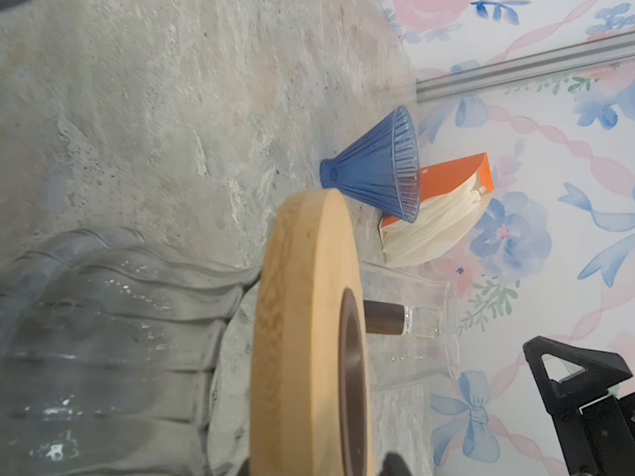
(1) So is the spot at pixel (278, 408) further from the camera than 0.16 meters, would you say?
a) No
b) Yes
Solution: a
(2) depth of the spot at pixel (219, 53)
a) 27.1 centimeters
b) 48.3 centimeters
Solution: a
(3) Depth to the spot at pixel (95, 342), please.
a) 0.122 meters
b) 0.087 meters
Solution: a
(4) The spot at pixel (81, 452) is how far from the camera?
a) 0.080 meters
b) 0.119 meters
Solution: b
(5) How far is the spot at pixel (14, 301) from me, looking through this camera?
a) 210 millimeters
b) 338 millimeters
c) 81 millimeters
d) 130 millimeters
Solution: d
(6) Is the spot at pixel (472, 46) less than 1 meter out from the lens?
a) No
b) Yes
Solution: b
